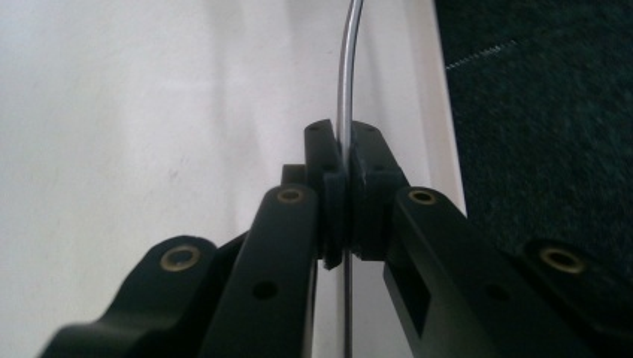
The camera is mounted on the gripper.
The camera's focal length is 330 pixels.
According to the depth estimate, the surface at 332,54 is 6 inches from the camera.
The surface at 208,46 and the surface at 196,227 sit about 3 inches from each other.
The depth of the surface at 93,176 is 6 inches.
